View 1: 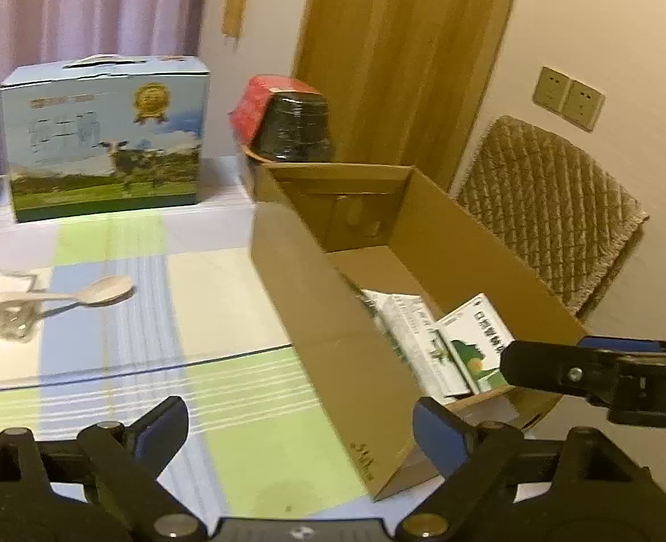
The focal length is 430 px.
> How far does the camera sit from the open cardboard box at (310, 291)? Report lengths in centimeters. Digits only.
37.0
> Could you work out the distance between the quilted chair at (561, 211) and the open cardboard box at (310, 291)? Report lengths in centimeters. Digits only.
63.0
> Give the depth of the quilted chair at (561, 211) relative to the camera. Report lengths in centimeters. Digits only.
75.9
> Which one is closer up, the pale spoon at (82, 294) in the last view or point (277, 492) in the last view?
point (277, 492) in the last view
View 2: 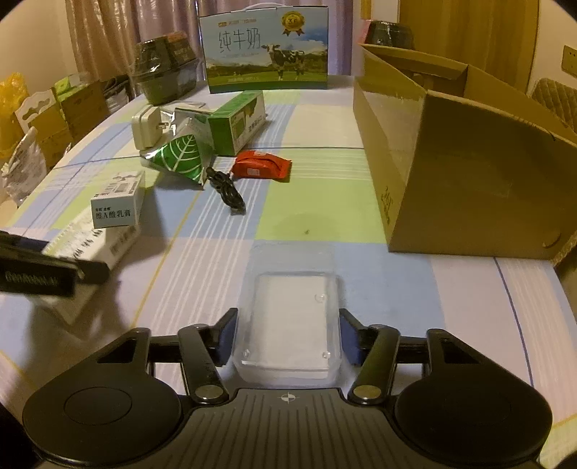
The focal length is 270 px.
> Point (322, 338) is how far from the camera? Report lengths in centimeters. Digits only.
14.1
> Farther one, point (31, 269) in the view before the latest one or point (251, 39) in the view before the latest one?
point (251, 39) in the view before the latest one
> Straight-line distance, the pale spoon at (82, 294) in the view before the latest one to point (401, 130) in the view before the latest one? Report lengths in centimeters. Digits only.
74.3
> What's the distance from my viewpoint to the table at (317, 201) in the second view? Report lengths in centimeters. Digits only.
25.8
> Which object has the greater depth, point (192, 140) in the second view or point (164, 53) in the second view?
point (164, 53) in the second view
